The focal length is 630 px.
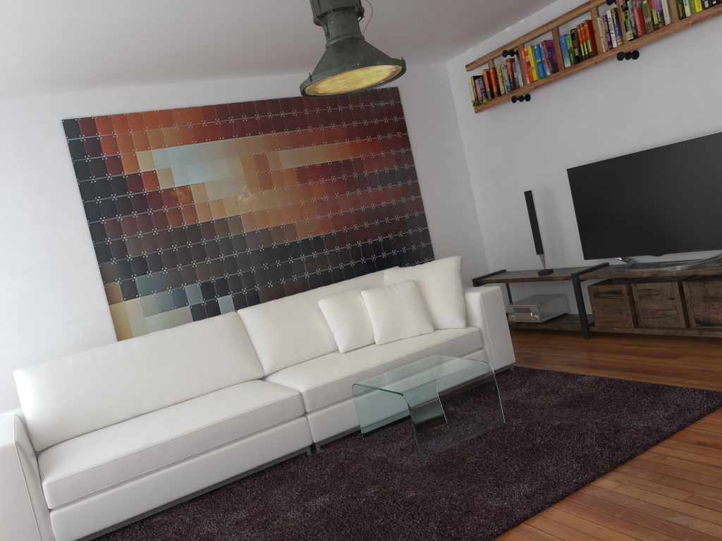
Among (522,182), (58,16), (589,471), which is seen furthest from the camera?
(522,182)

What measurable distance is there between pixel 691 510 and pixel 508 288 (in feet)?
12.3

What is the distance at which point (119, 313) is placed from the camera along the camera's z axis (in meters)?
4.32

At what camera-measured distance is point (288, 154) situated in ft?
16.4

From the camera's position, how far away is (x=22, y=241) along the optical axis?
4.07 metres

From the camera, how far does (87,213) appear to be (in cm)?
425

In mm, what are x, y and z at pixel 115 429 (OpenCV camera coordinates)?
(-1317, 852, 3350)

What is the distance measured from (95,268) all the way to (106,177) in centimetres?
63

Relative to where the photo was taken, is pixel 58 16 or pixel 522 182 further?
pixel 522 182

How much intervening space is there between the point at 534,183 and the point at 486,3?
155 centimetres

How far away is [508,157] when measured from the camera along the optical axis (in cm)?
543

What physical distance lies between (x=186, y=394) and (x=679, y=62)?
145 inches

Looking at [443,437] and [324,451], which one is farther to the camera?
[324,451]

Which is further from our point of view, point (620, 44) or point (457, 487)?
point (620, 44)

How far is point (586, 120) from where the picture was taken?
184 inches

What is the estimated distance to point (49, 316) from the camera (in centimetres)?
412

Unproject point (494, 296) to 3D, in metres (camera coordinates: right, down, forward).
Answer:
(0.88, 0.17, 4.12)

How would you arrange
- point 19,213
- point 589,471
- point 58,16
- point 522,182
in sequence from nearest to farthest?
point 589,471
point 58,16
point 19,213
point 522,182

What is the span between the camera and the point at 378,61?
3.06 meters

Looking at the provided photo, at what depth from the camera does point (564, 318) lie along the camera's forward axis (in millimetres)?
5094

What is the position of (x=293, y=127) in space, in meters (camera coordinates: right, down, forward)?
(-0.54, -1.16, 5.04)

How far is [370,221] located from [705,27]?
275 cm

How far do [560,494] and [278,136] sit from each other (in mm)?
3507
